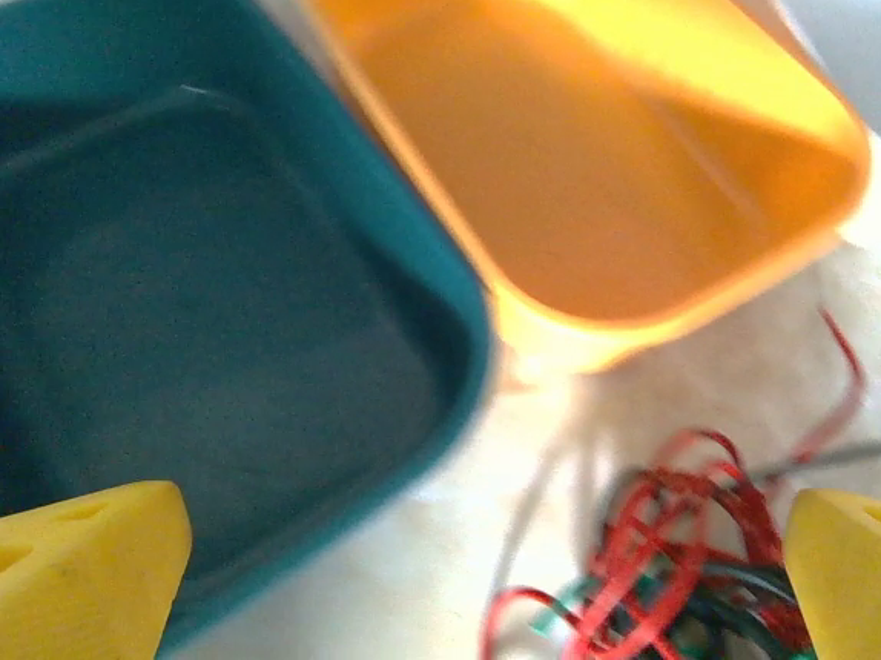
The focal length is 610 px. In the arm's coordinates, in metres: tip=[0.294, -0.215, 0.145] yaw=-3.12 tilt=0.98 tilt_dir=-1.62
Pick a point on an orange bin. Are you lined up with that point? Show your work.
Orange bin: at (633, 161)
Where the gripper would land if lowered straight down: (443, 584)
Offset right in the image ≈ 0.084 m
Offset up in the image ≈ 0.188 m
Image right, in the arm's axes = (cos(yaw), sin(yaw)) = (cos(-3.12), sin(-3.12)) = (-1.000, -0.022)
Image up, in the arm's axes = (-sin(yaw), cos(yaw)) = (0.022, -1.000)
Move = offset right * image right + offset up * image up = 0.084 * (-1.000, -0.022) + 0.188 * (0.022, -1.000) = (-0.080, -0.190) m
Target = tip + move = (0.294, -0.215) + (-0.080, -0.190) = (0.214, -0.405) m
Distance to move = sqrt((-0.080)^2 + (-0.190)^2) = 0.206 m
Lined up (within 0.02 m)? 0.206 >= 0.02, so no
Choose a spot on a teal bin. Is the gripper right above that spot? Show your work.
Teal bin: at (243, 318)
Where the gripper would land if lowered straight down: (443, 584)
Offset right in the image ≈ -0.086 m
Offset up in the image ≈ 0.095 m
Image right, in the arm's axes = (cos(yaw), sin(yaw)) = (cos(-3.12), sin(-3.12)) = (-1.000, -0.022)
Image up, in the arm's axes = (-sin(yaw), cos(yaw)) = (0.022, -1.000)
Move = offset right * image right + offset up * image up = -0.086 * (-1.000, -0.022) + 0.095 * (0.022, -1.000) = (0.088, -0.093) m
Target = tip + move = (0.294, -0.215) + (0.088, -0.093) = (0.382, -0.308) m
Distance to move = sqrt(0.088^2 + (-0.093)^2) = 0.128 m
Lined up (within 0.02 m)? 0.128 >= 0.02, so no
